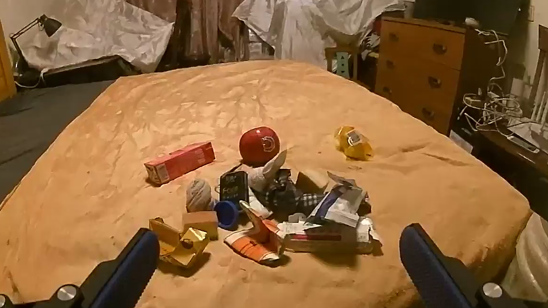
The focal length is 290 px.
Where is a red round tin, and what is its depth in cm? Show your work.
Location: (258, 144)
Endpoints: (239, 151), (280, 142)
Apparent size = sqrt((280 - 239)^2 + (151 - 142)^2) = 42 px
Real size: about 7.4 cm
Distance = focal length * real size / apparent size = 290 * 7.4 / 42 = 51.1 cm
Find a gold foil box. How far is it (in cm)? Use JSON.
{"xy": [179, 244], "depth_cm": 28.5}
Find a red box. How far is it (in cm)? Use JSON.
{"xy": [179, 161], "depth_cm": 48.5}
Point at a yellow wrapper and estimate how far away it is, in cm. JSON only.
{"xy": [353, 143], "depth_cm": 53.3}
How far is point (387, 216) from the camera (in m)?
0.39
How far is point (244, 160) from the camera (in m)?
0.52
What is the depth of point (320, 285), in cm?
25.6
